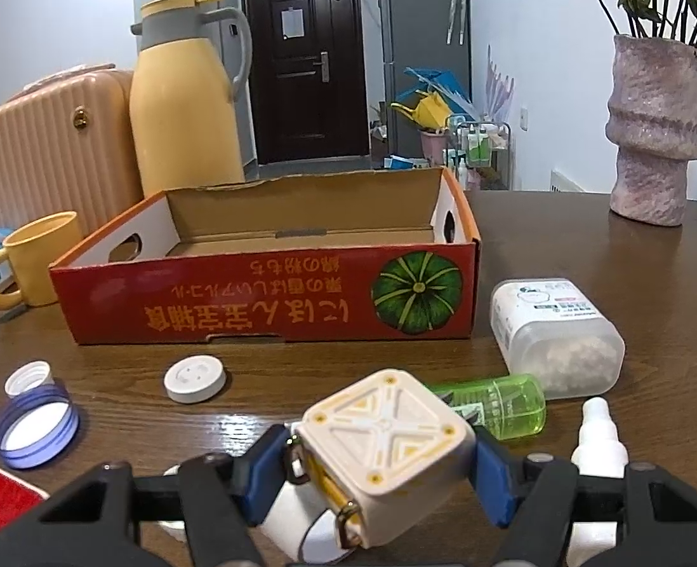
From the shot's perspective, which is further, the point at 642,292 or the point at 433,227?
the point at 433,227

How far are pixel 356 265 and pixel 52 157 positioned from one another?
19.94 inches

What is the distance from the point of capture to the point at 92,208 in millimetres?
575

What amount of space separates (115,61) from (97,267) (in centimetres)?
280.8

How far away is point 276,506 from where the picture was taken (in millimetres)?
162

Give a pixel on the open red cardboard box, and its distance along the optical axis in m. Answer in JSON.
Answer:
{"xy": [263, 304], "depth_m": 0.321}

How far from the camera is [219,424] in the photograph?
26.2 centimetres

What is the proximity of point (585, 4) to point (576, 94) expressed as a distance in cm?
29.1

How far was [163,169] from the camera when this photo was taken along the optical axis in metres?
0.555

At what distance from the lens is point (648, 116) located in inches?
18.07

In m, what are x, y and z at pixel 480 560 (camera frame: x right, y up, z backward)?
(0.054, -0.114, -0.166)

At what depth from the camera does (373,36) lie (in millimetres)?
4251

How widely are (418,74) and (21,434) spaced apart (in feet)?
9.454

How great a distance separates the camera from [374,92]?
177.09 inches

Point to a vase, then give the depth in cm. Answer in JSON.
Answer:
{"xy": [656, 119], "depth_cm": 45.4}

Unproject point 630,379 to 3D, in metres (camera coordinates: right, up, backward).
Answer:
(0.181, -0.059, -0.261)

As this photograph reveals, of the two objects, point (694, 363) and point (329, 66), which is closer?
point (694, 363)

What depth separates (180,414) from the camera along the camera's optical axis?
27.2cm
